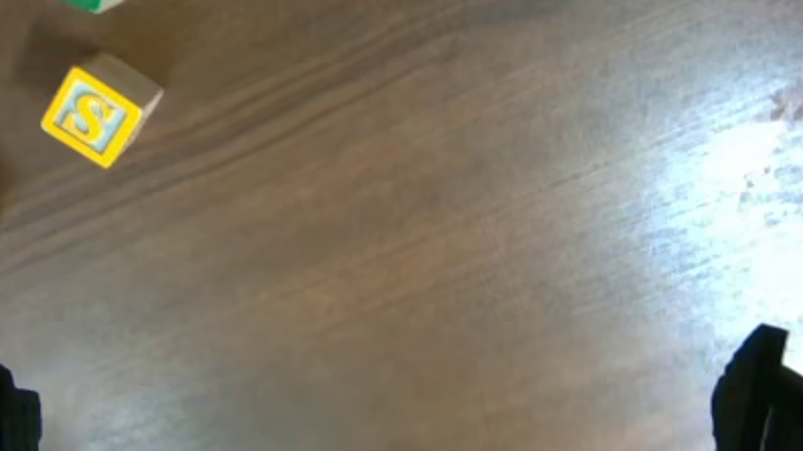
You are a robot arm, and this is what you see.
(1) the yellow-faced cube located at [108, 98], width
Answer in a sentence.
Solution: The yellow-faced cube located at [108, 98] has a width of 3.2 centimetres.
